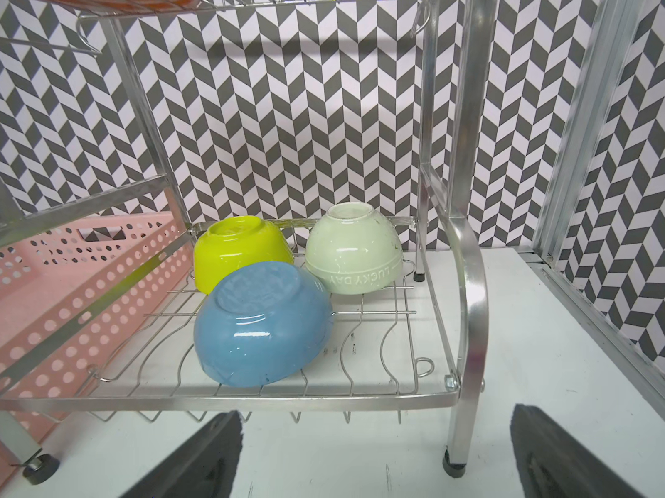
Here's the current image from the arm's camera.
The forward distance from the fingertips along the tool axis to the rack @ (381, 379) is 120 millimeters.
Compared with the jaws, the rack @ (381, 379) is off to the right.
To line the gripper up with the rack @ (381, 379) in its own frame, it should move 32 millimeters to the right and 123 millimeters down.
